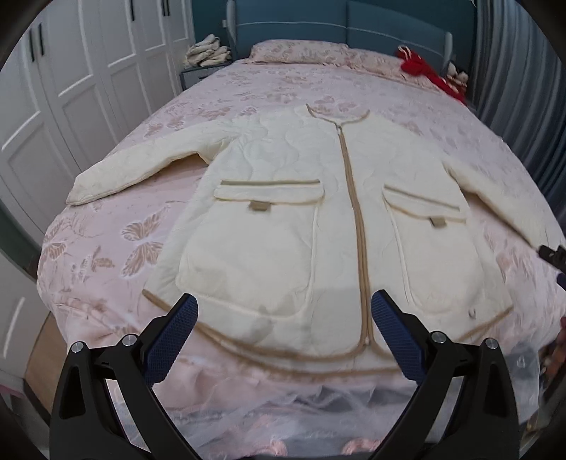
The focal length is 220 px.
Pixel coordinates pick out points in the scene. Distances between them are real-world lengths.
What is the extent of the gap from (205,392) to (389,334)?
20.2 cm

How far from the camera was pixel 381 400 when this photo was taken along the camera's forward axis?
17.3 cm

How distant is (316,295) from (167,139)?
47.7 centimetres

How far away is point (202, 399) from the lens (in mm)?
168

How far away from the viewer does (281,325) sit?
0.204 meters

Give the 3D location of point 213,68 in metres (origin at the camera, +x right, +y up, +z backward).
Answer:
(-0.579, 1.346, -1.383)

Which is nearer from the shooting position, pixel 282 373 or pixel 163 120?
pixel 282 373

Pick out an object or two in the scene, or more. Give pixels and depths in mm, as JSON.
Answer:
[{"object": "cream quilted jacket", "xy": [283, 197], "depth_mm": 309}, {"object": "pink butterfly-print bed", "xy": [116, 247], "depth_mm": 275}]

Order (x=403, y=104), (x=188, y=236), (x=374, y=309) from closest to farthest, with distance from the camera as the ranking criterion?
(x=374, y=309) < (x=188, y=236) < (x=403, y=104)

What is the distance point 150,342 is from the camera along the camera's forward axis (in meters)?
0.063

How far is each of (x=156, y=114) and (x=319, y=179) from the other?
2.244 ft

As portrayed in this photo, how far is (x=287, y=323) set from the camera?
0.670 feet

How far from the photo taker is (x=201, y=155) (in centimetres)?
36.9

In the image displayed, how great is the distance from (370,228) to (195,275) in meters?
0.228

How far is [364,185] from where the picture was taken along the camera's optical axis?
1.111ft

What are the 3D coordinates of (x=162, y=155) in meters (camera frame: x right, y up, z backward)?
(-0.258, 0.159, -0.395)

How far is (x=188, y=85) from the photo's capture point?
59.34 inches

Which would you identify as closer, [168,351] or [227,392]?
[168,351]
